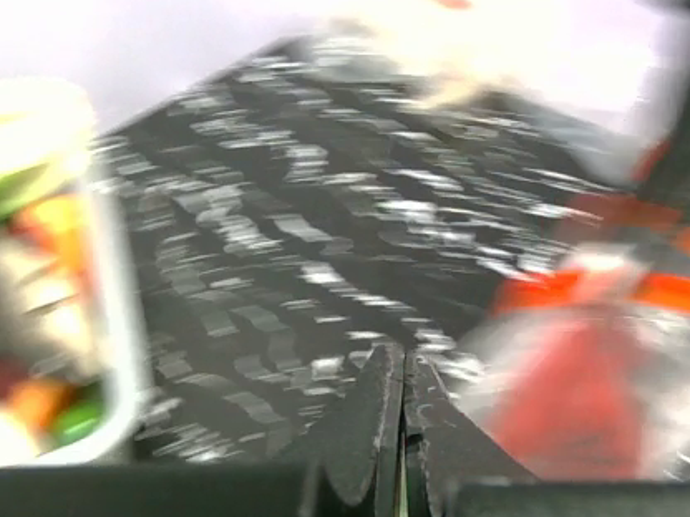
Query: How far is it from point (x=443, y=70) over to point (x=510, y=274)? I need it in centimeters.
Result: Just about 30.8 cm.
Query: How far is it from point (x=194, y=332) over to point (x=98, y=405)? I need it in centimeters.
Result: Just about 14.7 cm.
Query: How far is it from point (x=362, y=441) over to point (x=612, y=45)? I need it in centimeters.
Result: Just about 77.3 cm.
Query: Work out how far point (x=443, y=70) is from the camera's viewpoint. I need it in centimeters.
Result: The camera is 77.1 cm from point (x=443, y=70).
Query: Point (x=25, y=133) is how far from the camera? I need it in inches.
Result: Roughly 20.1 in from the viewpoint.
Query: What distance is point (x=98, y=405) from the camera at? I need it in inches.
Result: I'd estimate 16.0 in.
